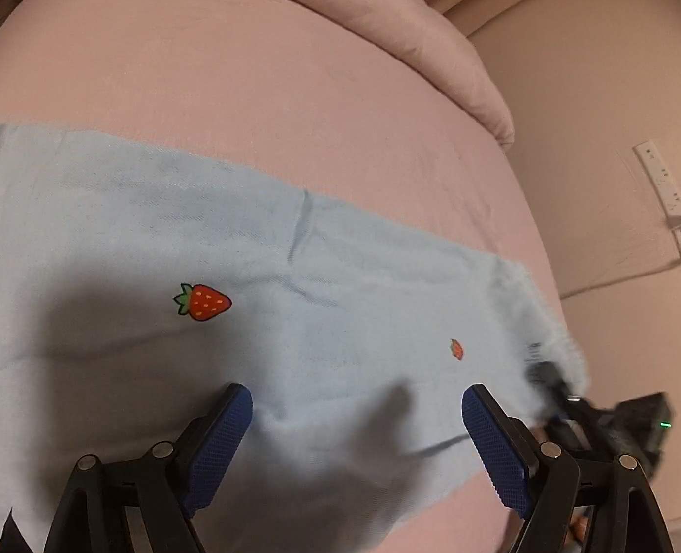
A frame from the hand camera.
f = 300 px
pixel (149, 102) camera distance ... 11 cm
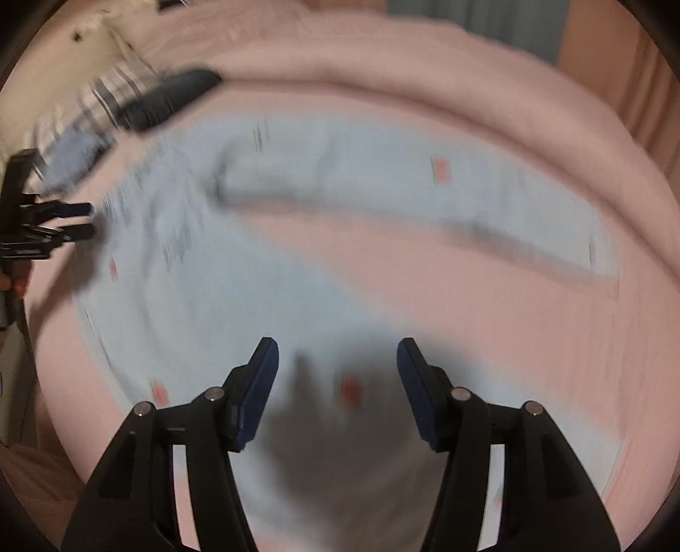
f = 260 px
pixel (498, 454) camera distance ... 11 cm
